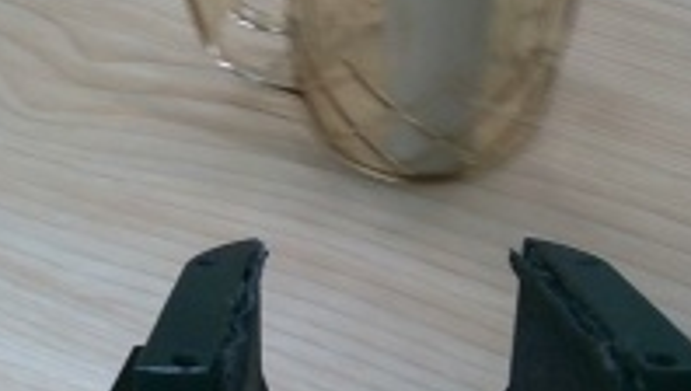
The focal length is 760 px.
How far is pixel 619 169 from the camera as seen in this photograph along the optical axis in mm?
206

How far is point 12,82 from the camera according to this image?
9.32 inches

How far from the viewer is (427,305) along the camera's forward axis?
0.181 m

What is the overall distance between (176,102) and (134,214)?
0.138 ft

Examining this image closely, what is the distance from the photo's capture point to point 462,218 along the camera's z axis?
197 millimetres

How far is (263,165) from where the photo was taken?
211mm

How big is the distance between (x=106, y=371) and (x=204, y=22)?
0.098 m

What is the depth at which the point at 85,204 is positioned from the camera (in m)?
0.205

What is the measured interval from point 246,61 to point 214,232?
2.19 inches

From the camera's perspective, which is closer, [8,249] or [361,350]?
[361,350]

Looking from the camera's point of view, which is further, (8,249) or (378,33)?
(8,249)

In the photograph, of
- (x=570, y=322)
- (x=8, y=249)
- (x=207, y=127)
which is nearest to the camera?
(x=570, y=322)

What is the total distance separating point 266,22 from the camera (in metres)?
0.226

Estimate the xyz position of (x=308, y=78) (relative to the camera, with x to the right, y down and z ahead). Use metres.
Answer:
(-0.009, -0.029, 0.194)

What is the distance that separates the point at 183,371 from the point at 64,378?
0.377 feet

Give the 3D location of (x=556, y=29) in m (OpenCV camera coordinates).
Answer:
(0.051, -0.040, 0.187)

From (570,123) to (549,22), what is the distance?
0.042 m

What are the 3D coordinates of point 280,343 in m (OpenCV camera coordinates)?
(-0.015, 0.035, 0.176)

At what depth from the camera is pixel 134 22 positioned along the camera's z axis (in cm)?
25.2

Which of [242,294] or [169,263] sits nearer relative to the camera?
[242,294]

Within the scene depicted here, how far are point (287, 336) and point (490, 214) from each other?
62 mm

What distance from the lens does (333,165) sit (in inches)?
8.26

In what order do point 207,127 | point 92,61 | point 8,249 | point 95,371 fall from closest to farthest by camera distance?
1. point 95,371
2. point 8,249
3. point 207,127
4. point 92,61
